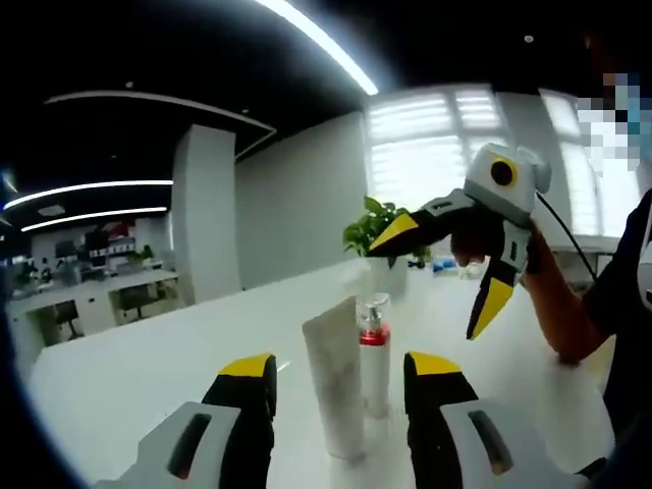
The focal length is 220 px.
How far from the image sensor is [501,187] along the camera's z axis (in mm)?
146

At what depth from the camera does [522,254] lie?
132mm

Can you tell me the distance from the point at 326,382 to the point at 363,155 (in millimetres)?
2673

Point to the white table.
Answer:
(153, 377)

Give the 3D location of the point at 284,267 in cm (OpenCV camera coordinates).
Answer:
(-78.1, 15.1, 321.4)

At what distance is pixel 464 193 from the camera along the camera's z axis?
0.195 meters

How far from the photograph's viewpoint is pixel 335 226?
2704mm

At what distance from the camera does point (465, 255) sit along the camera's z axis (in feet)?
0.674

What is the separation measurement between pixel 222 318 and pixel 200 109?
2.695 meters

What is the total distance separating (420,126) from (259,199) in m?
2.669

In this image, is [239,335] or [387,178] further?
[387,178]

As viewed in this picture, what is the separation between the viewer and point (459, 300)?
2.067 ft

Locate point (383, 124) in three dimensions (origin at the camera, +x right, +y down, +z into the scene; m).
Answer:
(0.581, -1.635, 2.266)

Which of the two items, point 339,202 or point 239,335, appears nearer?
point 239,335

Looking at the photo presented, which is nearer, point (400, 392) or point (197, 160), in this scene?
point (400, 392)

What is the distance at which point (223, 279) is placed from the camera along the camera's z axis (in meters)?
2.473

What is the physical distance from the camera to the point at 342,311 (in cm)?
14.9

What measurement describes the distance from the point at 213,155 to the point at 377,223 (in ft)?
8.306
